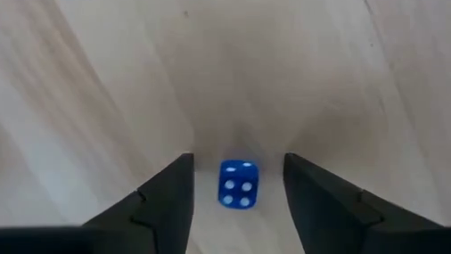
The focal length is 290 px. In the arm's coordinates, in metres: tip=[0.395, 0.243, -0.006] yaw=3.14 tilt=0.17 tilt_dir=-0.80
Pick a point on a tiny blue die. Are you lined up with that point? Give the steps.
Tiny blue die: pixel (239, 184)
Going straight down, the gripper lands at: (244, 168)
Gap right in the image ≈ -0.001 m
Gap up in the image ≈ -0.004 m
Image right, in the arm's axes = (cos(yaw), sin(yaw)) = (cos(3.14), sin(3.14)) = (-1.000, 0.002)
Image up, in the arm's axes = (-sin(yaw), cos(yaw)) = (-0.002, -1.000)
Move = gap right × image right + gap up × image up = -0.001 × (-1.000, 0.002) + (-0.004) × (-0.002, -1.000) = (0.001, 0.004) m
New position = tip + move = (0.395, 0.243) + (0.001, 0.004) = (0.396, 0.247) m
Distance to move = √(0.001² + 0.004²) = 0.004 m
Lined up (within 0.02 m)? 0.004 < 0.02, so yes
